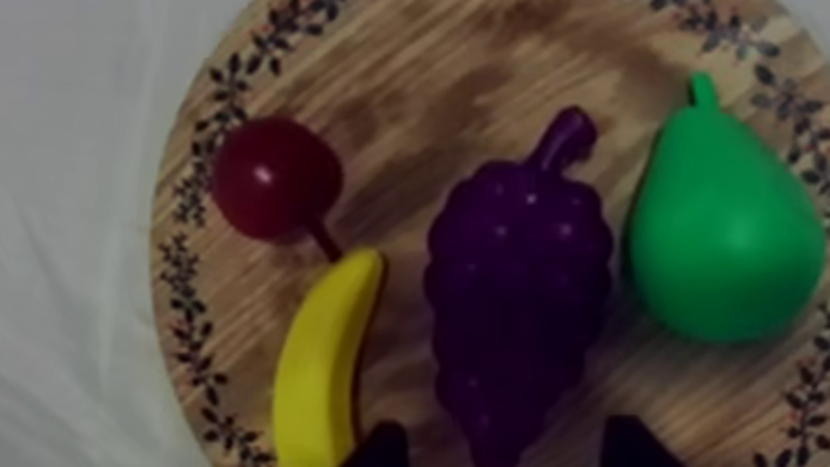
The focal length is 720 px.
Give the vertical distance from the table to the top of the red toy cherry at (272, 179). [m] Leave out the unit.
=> 0.047
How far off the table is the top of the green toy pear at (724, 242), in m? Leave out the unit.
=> 0.064
